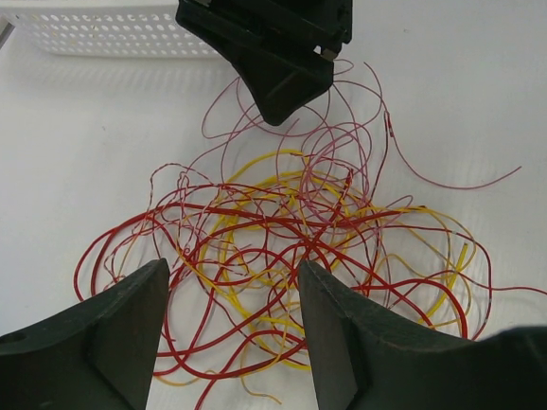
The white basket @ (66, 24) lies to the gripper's left.
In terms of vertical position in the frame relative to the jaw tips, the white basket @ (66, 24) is further up.
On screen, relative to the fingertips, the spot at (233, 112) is higher.
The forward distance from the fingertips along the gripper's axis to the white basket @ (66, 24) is 0.291 meters.
